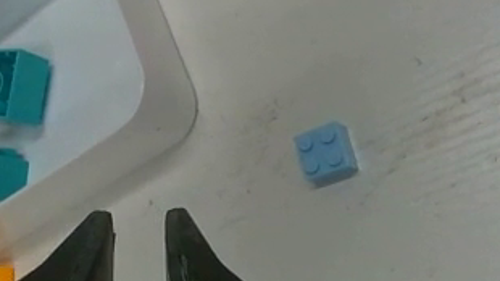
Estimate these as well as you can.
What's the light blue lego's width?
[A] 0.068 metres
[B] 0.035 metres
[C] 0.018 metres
C

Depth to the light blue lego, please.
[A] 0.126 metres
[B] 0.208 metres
B

